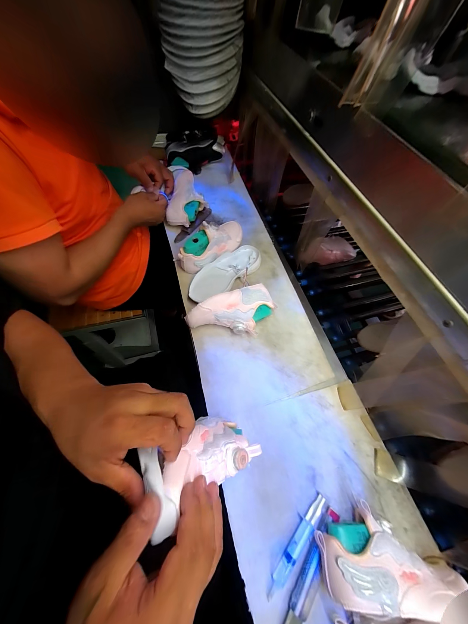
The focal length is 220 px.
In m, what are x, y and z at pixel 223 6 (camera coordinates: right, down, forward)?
(-0.022, -0.663, 0.478)

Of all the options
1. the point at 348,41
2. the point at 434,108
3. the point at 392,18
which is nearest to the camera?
the point at 392,18

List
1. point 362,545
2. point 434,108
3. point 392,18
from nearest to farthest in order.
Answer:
point 392,18 → point 362,545 → point 434,108

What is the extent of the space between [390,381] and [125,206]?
64.0 cm

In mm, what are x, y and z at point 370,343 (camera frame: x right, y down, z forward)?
(327, 76, 528)

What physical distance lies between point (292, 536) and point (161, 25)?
96.2cm

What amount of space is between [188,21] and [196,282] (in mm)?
572

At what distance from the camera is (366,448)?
39.7 centimetres

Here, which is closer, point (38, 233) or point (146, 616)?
point (146, 616)

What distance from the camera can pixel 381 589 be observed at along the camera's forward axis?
26.3cm

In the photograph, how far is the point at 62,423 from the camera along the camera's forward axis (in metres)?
0.216

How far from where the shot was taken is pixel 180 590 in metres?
0.164

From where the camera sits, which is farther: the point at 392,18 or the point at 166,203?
the point at 166,203

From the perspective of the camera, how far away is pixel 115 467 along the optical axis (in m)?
0.216

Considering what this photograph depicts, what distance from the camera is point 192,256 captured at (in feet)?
1.654

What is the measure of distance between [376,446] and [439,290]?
0.297m

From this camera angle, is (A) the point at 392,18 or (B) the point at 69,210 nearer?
(A) the point at 392,18

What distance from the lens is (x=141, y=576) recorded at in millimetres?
178

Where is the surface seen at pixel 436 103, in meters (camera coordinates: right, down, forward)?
(0.373, -0.383, 0.406)

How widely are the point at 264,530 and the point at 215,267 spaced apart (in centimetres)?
49.6

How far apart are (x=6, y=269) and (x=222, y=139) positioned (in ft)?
2.669

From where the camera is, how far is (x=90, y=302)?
0.656m

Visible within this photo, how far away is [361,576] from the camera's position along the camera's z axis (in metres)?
0.271
